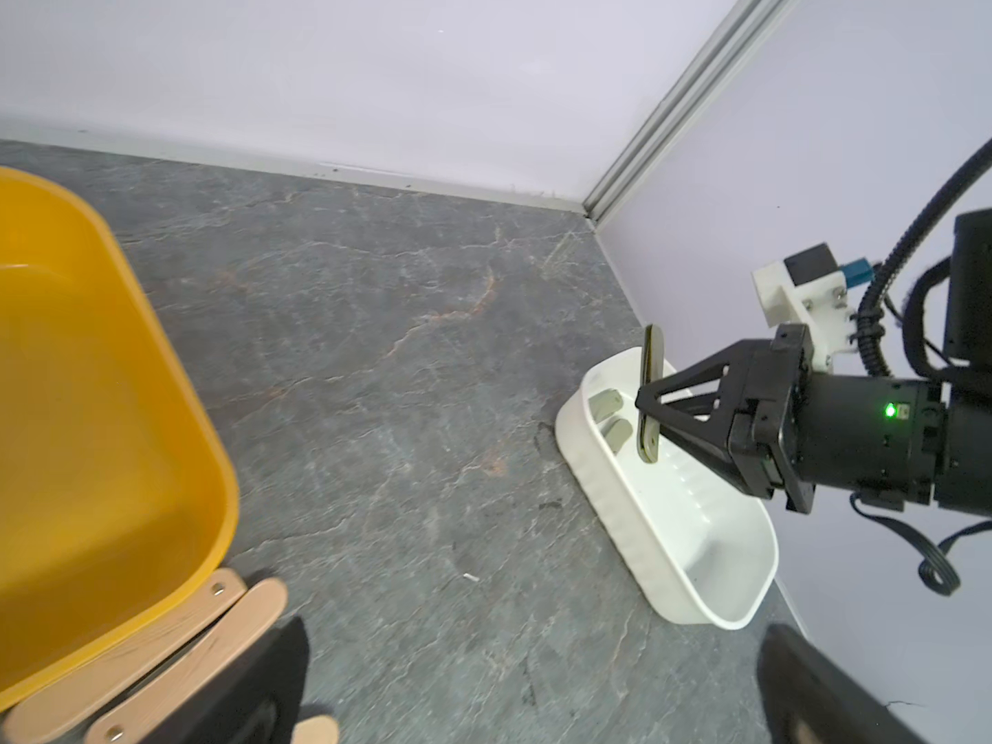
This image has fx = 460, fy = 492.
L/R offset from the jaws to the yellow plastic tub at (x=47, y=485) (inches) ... 10.0 to the left
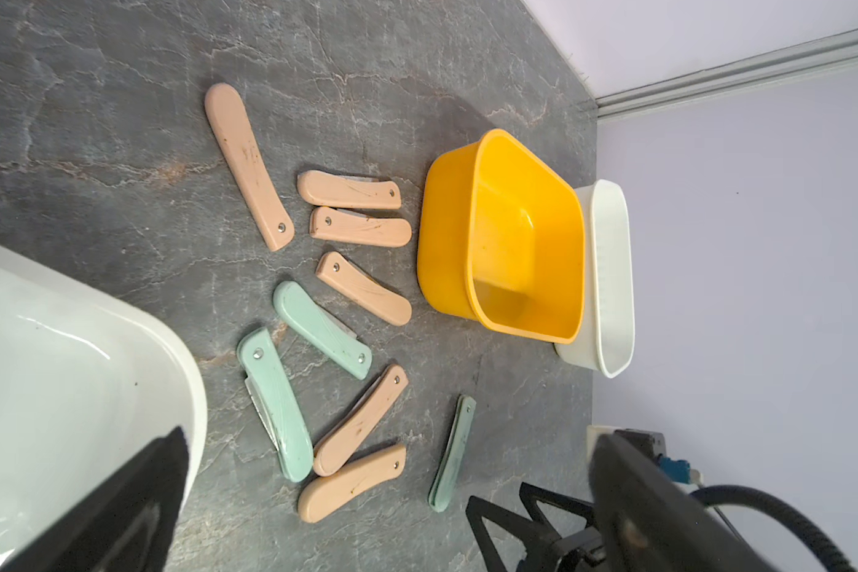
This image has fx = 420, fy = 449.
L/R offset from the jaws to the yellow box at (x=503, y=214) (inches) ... 5.9 to the right
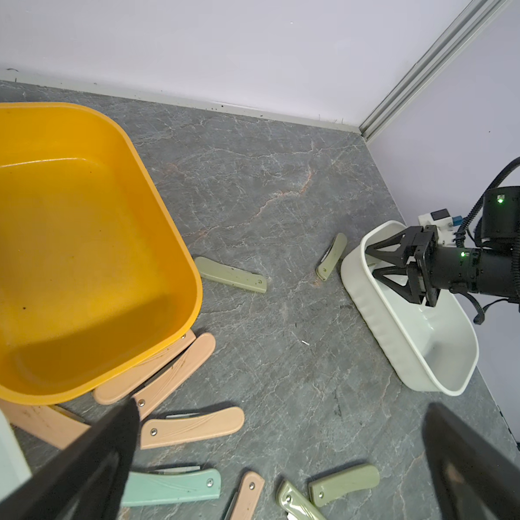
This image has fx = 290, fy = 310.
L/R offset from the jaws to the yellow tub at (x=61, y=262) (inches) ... 8.1 to the left
